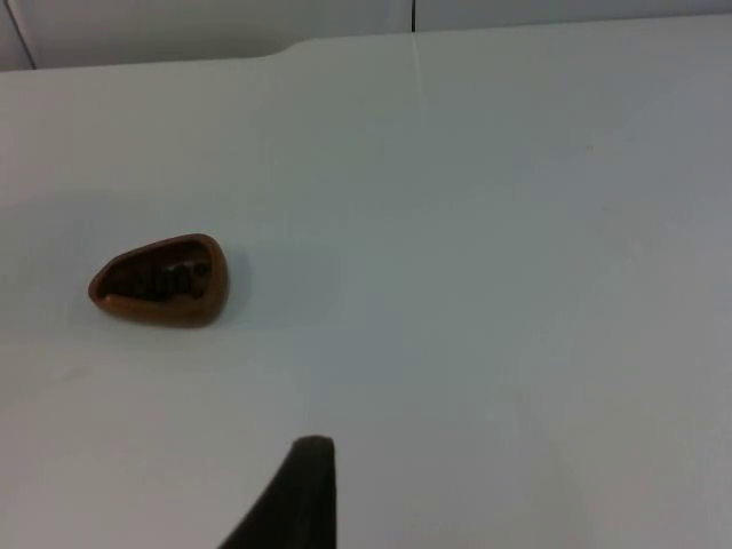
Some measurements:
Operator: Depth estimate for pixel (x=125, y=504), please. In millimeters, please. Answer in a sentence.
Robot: I'd say 406mm.
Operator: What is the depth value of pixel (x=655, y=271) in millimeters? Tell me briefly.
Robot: 503mm from the camera.
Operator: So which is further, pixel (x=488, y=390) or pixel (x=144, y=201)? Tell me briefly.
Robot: Looks like pixel (x=144, y=201).
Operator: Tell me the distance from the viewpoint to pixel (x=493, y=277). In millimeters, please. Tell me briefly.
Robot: Close to 506mm.
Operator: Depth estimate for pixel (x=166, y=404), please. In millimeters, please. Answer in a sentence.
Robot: It's roughly 448mm from the lens.
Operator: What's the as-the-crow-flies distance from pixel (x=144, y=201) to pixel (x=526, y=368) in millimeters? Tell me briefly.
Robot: Estimated: 332mm.
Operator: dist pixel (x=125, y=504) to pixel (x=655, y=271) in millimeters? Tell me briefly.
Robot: 386mm
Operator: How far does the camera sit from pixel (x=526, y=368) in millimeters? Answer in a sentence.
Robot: Pixel (x=526, y=368) sits about 454mm away.
